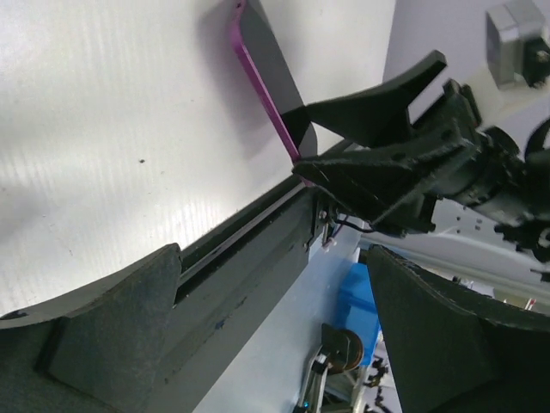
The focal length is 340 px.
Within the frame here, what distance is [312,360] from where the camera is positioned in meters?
0.728

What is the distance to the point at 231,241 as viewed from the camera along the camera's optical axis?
0.309 meters

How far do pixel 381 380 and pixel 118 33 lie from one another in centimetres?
339.9

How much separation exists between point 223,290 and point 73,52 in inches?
8.61

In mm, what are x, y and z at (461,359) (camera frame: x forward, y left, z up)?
(72, -40, -32)

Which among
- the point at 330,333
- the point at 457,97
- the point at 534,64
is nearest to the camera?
the point at 534,64

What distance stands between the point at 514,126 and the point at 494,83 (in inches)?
21.44

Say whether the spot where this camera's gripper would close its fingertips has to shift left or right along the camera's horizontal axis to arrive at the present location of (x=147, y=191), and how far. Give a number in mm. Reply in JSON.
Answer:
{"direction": "left", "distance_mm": 74}

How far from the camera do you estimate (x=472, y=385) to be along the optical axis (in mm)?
69

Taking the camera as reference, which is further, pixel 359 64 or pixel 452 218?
pixel 359 64

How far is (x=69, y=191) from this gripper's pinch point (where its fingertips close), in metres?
0.098

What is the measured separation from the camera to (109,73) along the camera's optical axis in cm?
15.7

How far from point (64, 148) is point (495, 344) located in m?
0.168

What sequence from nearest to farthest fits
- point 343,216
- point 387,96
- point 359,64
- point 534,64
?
point 534,64
point 387,96
point 359,64
point 343,216

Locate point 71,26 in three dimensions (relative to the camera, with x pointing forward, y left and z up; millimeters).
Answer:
(137, 84, 76)

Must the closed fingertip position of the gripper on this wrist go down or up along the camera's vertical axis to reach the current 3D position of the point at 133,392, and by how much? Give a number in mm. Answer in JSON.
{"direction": "down", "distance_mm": 37}

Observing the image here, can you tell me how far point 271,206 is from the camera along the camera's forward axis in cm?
36.7

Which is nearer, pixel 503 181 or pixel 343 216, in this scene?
pixel 503 181

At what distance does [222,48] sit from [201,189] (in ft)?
0.317

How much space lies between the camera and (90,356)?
77 millimetres

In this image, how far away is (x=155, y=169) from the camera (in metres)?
0.199

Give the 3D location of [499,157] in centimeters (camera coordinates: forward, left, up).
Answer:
(26.3, -17.5, 4.2)

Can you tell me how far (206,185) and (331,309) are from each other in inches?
24.82

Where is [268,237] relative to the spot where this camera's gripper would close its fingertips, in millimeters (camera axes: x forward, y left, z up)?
(218, 7, -10)

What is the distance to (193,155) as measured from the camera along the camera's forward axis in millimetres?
226

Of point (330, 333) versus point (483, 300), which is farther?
point (330, 333)

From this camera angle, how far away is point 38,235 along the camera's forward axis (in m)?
0.147
